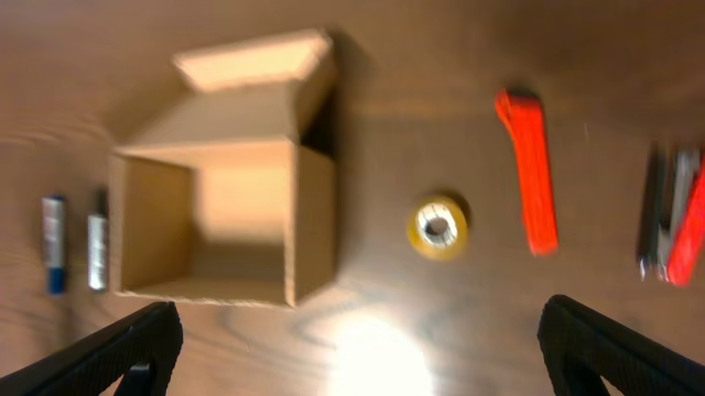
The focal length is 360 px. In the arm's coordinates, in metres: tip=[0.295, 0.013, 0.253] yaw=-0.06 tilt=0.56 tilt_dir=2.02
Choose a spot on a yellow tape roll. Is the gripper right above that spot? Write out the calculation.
Yellow tape roll: at (436, 227)
Going straight down, the gripper lands at: (428, 247)
Gap right in the image ≈ 0.006 m
Gap up in the image ≈ 0.019 m
Image right, in the arm's axes = (cos(yaw), sin(yaw)) = (cos(-0.06), sin(-0.06)) = (0.998, -0.060)
Image up, in the arm's axes = (-sin(yaw), cos(yaw)) = (0.060, 0.998)
Move = gap right × image right + gap up × image up = 0.006 × (0.998, -0.060) + 0.019 × (0.060, 0.998) = (0.007, 0.019) m
Target = tip + move = (0.295, 0.013) + (0.007, 0.019) = (0.302, 0.032) m
Length of the move = √(0.007² + 0.019²) = 0.02025 m
Lined up (within 0.02 m)? 0.02025 ≥ 0.02, so no
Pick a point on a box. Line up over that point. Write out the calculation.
Box: at (224, 227)
Going straight down, the gripper lands at: (428, 247)
Gap right in the image ≈ -0.239 m
Gap up in the image ≈ 0.015 m
Image right, in the arm's axes = (cos(yaw), sin(yaw)) = (cos(-0.06), sin(-0.06)) = (0.998, -0.060)
Image up, in the arm's axes = (-sin(yaw), cos(yaw)) = (0.060, 0.998)
Move = gap right × image right + gap up × image up = -0.239 × (0.998, -0.060) + 0.015 × (0.060, 0.998) = (-0.238, 0.029) m
Target = tip + move = (0.295, 0.013) + (-0.238, 0.029) = (0.057, 0.042) m
Length of the move = √((-0.238)² + 0.029²) = 0.240 m
Lined up before the move (within 0.02 m)? 0.240 ≥ 0.02, so no
